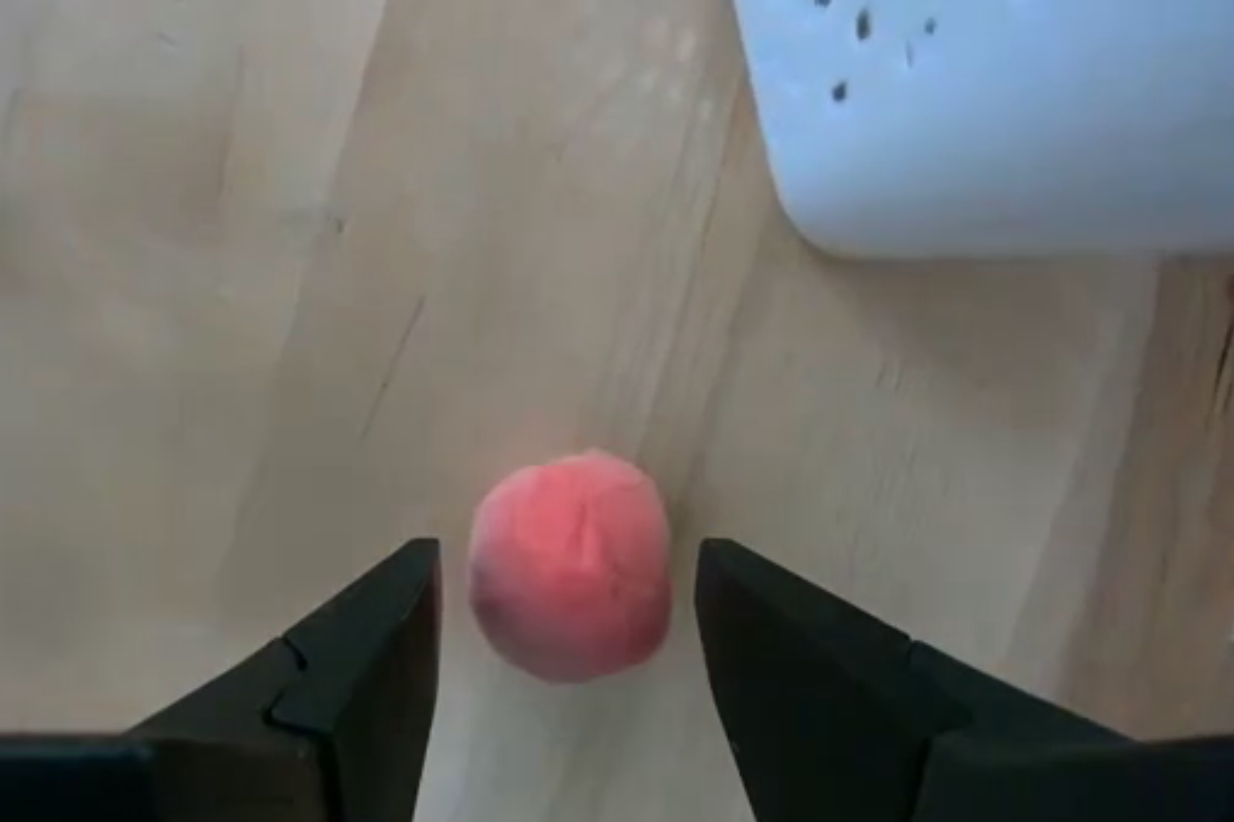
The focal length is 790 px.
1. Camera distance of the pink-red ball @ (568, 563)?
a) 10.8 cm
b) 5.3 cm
a
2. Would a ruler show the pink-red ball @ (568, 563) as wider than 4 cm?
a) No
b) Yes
a
